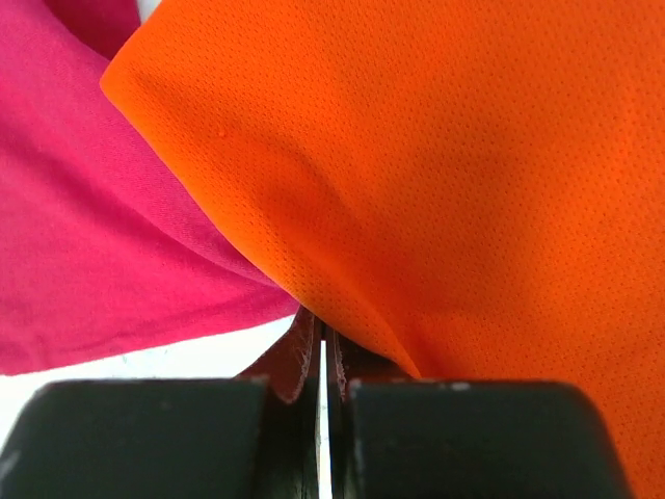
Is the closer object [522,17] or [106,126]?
[522,17]

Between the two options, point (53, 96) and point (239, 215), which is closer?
point (239, 215)

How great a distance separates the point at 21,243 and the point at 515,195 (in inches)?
8.64

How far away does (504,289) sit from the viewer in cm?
12.3

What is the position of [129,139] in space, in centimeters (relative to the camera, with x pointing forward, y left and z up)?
(16.2, 8.1, 4.5)

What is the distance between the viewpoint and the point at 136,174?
0.165 m

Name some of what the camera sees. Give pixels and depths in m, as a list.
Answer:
- orange cloth [436, 187]: 0.118 m
- magenta hem [94, 208]: 0.177 m

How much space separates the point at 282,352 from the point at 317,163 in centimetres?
5.5

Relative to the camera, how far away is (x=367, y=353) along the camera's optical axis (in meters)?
0.092

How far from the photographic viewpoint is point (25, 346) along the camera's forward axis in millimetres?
215

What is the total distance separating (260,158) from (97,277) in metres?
0.122

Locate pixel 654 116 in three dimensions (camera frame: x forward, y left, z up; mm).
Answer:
(102, -82, 34)

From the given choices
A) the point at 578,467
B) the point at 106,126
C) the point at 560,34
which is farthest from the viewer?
the point at 106,126

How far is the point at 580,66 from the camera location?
0.103 meters

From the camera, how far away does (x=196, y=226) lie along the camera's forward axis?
162 millimetres

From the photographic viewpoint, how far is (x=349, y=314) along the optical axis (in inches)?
4.25

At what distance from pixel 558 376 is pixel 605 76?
0.278 ft

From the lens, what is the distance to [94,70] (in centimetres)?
15.7
